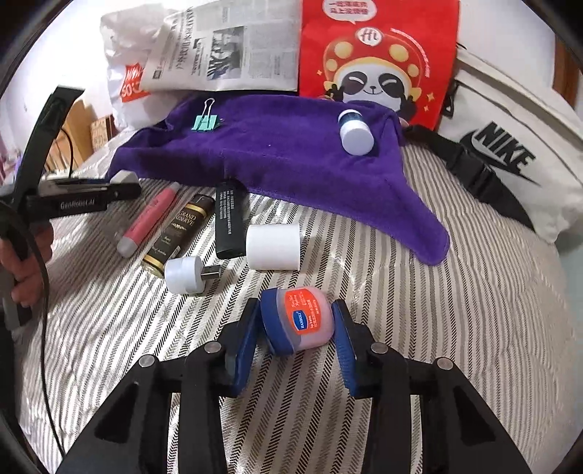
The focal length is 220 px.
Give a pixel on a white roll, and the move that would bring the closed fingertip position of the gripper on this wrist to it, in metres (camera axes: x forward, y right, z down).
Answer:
(273, 246), offset (-0.003, -0.014, -0.037)

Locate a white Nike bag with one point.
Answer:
(510, 146)

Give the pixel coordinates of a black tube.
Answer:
[228,219]

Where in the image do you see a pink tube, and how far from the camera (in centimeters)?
[149,219], 16.2 centimeters

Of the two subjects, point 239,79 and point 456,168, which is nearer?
point 456,168

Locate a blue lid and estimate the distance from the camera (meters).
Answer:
[276,322], 0.102 meters

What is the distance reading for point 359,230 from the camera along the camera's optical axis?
0.545 feet

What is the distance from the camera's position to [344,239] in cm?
16.0

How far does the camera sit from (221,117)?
311 millimetres

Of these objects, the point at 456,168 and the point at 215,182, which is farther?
the point at 456,168

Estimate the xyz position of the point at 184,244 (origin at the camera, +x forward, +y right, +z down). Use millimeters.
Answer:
(153, -84, -1)

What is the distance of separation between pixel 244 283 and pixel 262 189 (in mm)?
85

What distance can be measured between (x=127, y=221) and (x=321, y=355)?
208mm

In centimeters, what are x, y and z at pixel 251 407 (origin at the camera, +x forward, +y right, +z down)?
(9.1, -2.3, 8.1)

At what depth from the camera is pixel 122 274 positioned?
5.37 inches

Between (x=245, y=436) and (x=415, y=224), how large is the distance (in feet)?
0.556

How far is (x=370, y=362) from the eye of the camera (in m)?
0.069

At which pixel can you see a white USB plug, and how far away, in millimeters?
[186, 274], 118 millimeters

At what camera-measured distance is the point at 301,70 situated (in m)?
0.267

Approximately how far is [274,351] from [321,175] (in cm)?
12.0

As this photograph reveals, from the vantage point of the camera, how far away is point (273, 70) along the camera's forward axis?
27.6cm

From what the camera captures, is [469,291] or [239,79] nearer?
[469,291]

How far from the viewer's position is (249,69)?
273 millimetres
